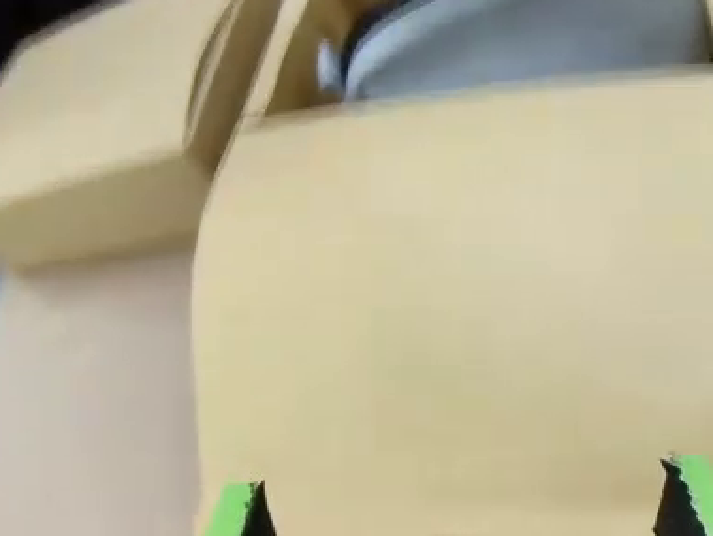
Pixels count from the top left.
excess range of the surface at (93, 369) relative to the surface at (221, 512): 11.4 inches.
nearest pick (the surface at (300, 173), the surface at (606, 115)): The surface at (606, 115).
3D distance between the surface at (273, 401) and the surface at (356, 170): 4.0 inches.
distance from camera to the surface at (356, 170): 11.4 inches.
